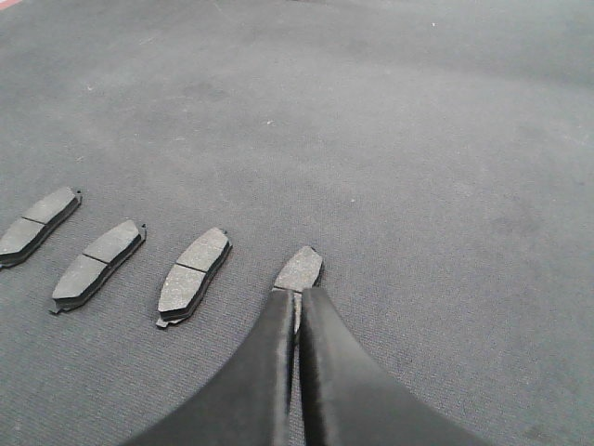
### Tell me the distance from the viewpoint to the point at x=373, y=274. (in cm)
42.6 cm

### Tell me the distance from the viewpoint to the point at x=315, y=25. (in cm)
84.3 cm

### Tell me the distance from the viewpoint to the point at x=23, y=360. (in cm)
36.8 cm

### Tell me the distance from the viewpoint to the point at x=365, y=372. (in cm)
8.0 cm

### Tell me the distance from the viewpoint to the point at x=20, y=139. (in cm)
58.5 cm

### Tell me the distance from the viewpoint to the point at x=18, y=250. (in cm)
43.6 cm

